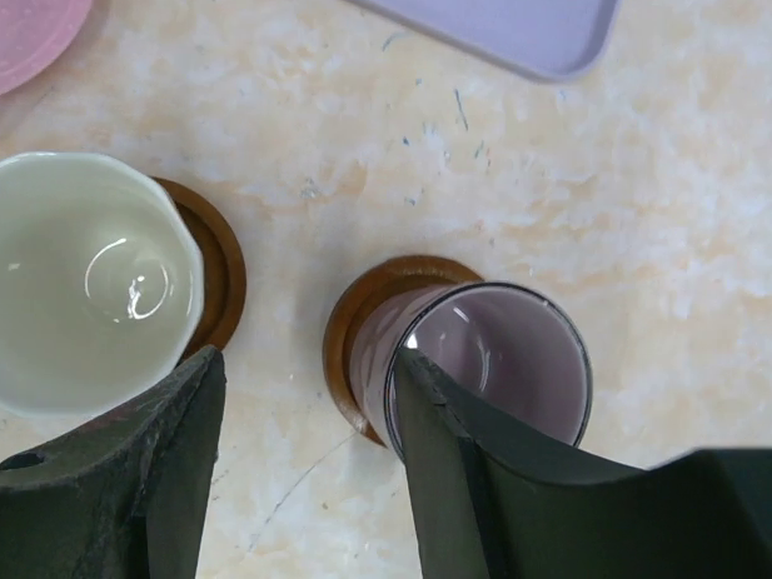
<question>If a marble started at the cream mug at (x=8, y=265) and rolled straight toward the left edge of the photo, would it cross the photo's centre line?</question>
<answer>no</answer>
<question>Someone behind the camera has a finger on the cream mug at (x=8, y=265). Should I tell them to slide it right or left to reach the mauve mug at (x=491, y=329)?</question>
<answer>right</answer>
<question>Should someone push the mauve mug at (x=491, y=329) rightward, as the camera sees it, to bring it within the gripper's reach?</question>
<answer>no</answer>
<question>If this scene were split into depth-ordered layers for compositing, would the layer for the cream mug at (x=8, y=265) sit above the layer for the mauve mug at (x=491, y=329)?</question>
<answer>yes</answer>
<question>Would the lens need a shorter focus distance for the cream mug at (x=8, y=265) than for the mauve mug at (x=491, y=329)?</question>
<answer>yes</answer>
